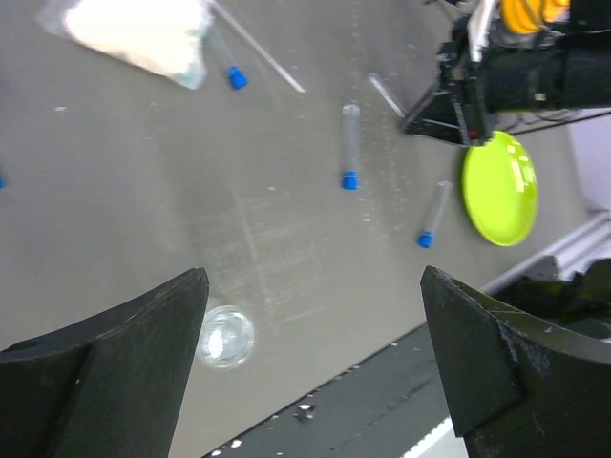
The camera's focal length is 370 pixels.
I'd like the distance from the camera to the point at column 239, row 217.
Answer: 0.323 m.
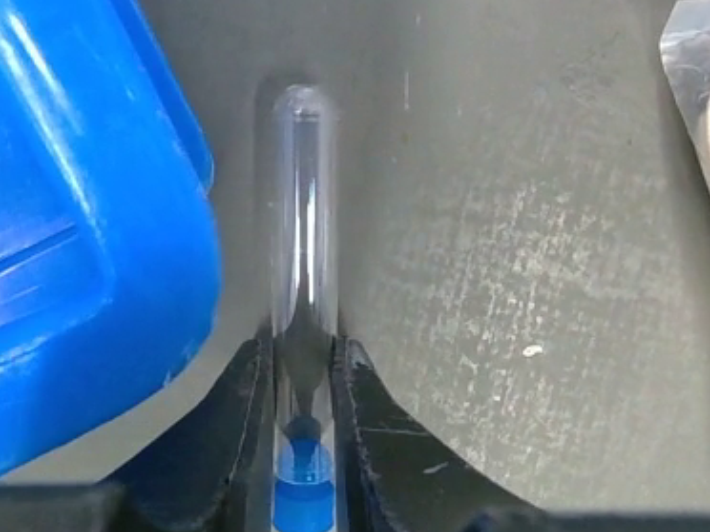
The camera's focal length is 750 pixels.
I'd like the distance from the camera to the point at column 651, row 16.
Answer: 0.146 m.
